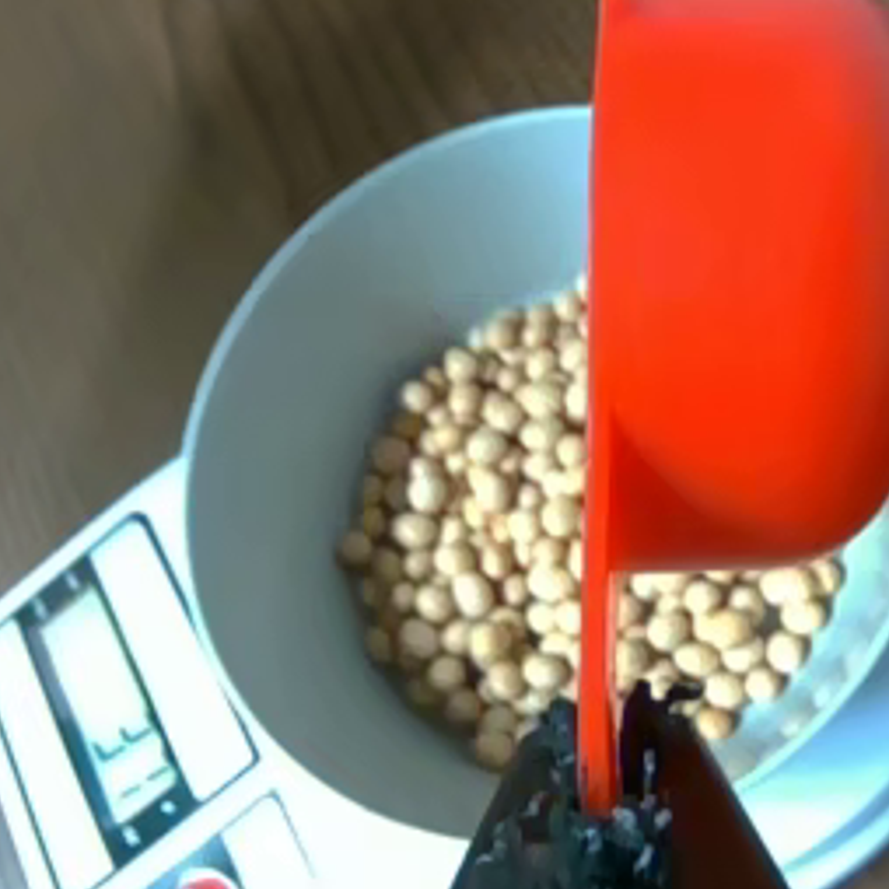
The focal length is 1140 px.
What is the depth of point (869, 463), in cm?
9.9
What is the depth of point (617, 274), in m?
0.093
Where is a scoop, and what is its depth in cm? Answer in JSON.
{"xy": [764, 225], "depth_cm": 9.3}
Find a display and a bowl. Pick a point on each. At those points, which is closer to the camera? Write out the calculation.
Display: pixel (117, 733), depth ≈ 24.5 cm
Bowl: pixel (442, 243), depth ≈ 20.9 cm
Comparison: 20.9 < 24.5
Closer: bowl
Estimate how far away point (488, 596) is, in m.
0.202
